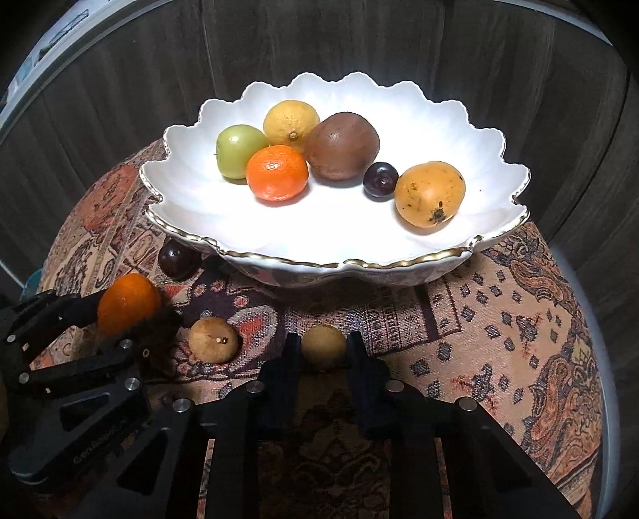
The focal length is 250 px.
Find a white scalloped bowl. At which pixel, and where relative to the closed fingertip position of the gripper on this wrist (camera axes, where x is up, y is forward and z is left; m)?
(191, 196), offset (0.093, 0.023, 0.095)

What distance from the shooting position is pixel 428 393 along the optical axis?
4.32 inches

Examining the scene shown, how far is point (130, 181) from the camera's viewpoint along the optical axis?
0.230 metres

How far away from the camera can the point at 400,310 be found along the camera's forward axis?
137 mm

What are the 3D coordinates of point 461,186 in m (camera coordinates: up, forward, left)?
(0.060, 0.141, -0.094)

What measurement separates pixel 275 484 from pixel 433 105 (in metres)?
0.333

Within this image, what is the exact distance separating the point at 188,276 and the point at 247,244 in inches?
1.96

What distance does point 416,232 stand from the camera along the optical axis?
15.9 cm

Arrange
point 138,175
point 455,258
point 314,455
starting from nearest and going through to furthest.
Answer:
point 455,258 < point 314,455 < point 138,175

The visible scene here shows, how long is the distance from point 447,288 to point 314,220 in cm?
10.2

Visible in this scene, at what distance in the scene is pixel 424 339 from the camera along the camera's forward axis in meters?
0.127

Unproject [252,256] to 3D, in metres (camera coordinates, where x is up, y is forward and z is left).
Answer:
(0.006, 0.074, 0.022)

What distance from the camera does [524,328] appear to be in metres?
0.122

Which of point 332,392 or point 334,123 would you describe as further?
point 334,123

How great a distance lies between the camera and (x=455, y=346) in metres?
0.123

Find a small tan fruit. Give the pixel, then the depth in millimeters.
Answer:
(323, 345), 109 millimeters

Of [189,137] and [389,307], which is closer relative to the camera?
[389,307]

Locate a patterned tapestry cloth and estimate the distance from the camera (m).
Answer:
[499,312], 0.131 m

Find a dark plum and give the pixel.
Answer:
[175,259]

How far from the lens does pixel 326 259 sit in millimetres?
151

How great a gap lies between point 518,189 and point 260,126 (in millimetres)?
242
